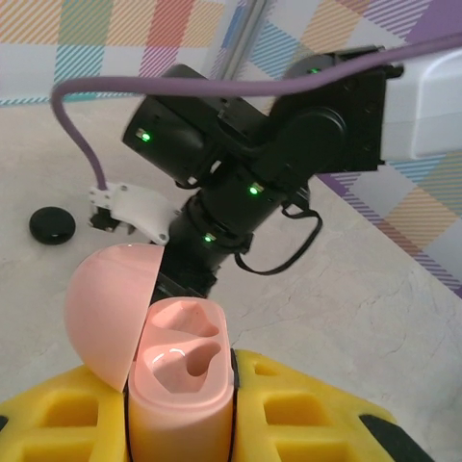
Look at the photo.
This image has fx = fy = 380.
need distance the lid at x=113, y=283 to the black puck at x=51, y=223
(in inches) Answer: Roughly 14.3 in.
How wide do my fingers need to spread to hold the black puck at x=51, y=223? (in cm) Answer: It measures about 4.8 cm.
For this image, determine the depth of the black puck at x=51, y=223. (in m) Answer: The camera is 0.410 m from the black puck at x=51, y=223.
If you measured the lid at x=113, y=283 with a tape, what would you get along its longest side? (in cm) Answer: Best guess, 2.7 cm.
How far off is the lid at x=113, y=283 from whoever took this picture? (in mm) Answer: Close to 71 mm.
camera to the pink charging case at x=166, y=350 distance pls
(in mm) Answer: It's about 78 mm away.
